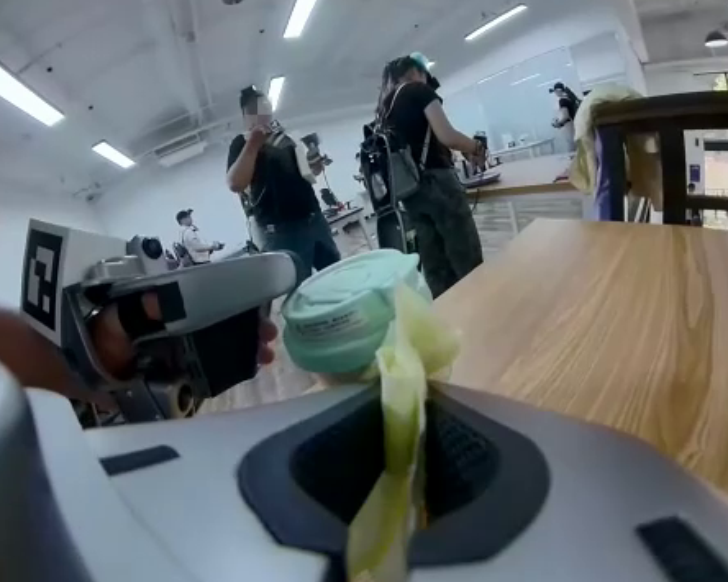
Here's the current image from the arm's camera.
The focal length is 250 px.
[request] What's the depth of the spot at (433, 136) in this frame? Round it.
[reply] around 0.89 meters
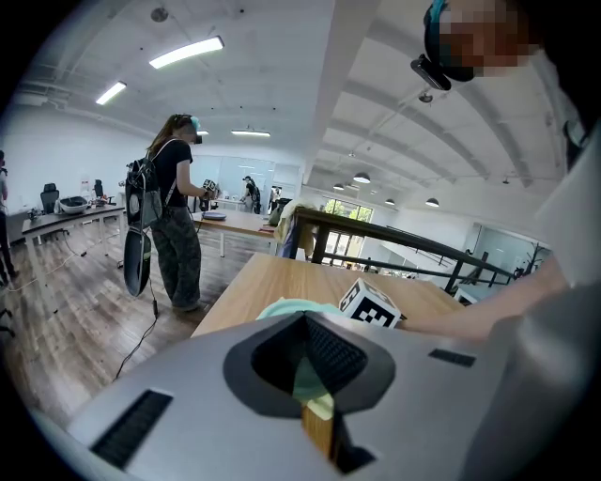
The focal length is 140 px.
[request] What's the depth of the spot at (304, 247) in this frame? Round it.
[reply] around 0.93 meters
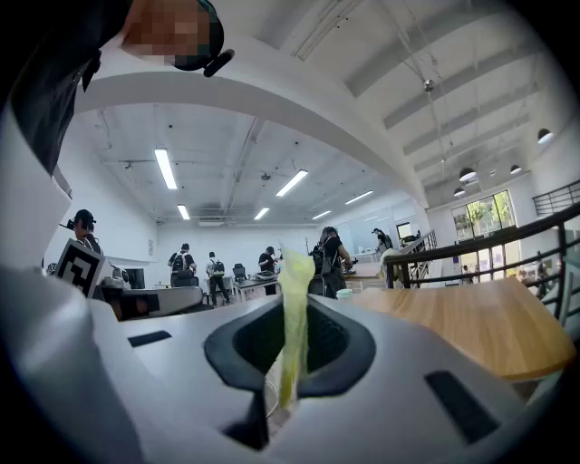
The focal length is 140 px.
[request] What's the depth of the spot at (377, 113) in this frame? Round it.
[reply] around 2.10 meters
